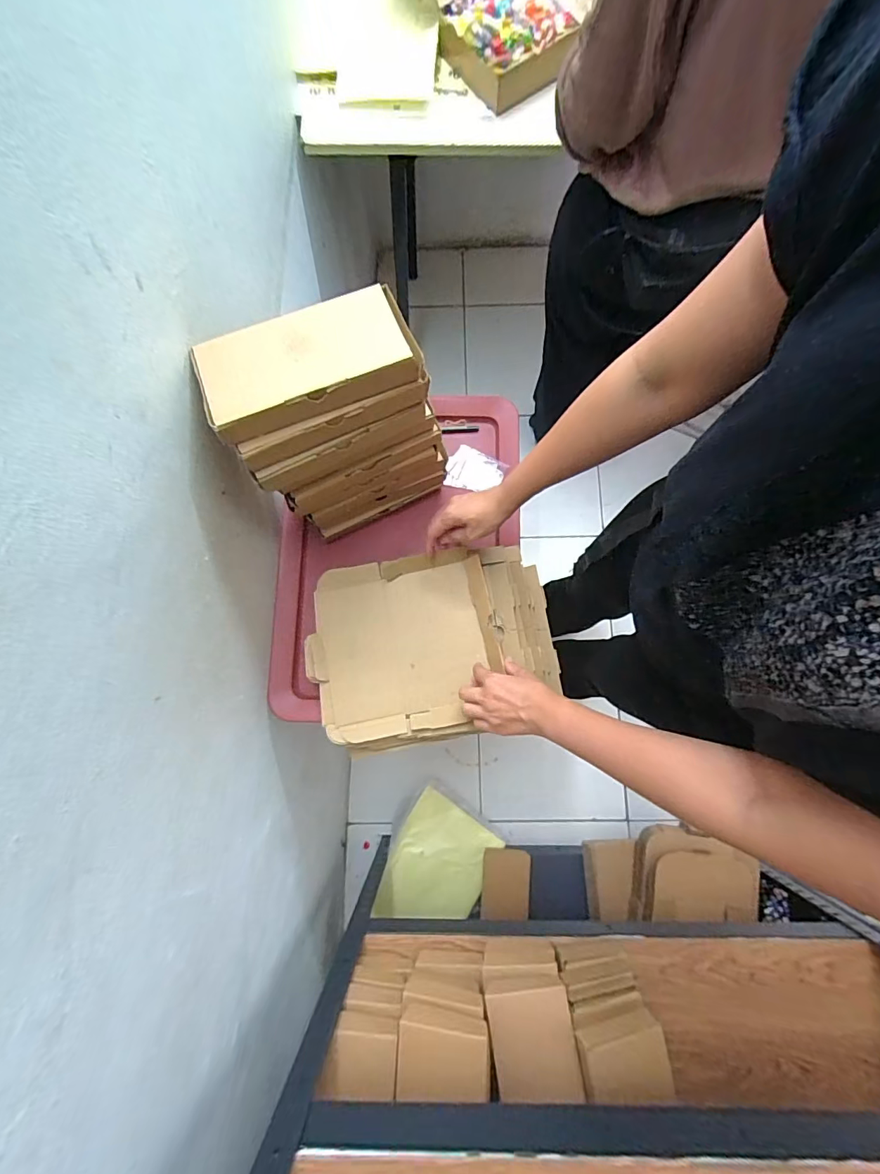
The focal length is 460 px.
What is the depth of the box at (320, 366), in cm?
44.5
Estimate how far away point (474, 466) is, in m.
0.73
